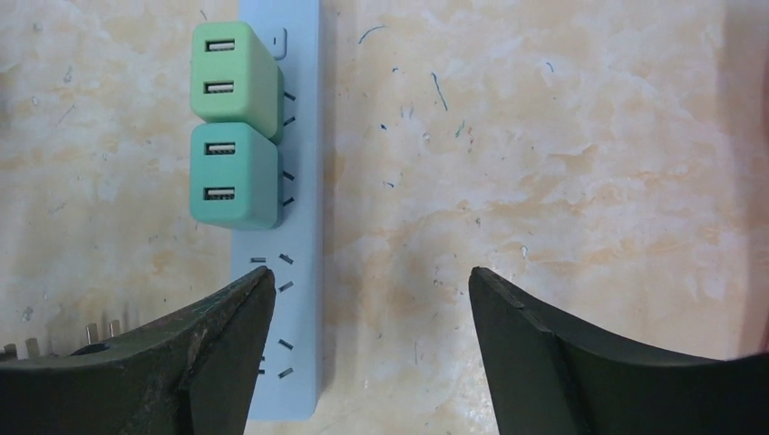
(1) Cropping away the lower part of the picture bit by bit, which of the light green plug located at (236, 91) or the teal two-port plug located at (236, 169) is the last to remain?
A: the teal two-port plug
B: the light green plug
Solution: B
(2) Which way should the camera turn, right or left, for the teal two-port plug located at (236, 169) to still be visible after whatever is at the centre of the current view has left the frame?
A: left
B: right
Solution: A
